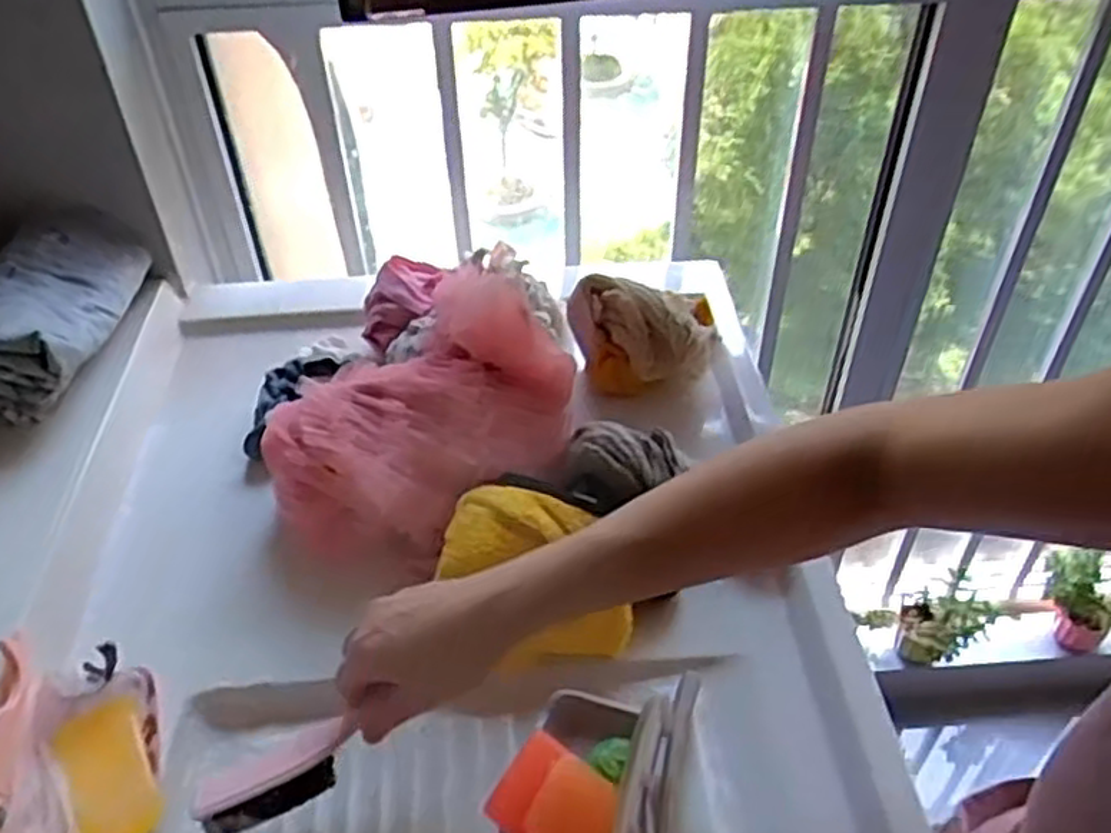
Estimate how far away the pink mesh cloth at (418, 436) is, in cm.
71.1
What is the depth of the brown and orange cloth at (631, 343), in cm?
79.9
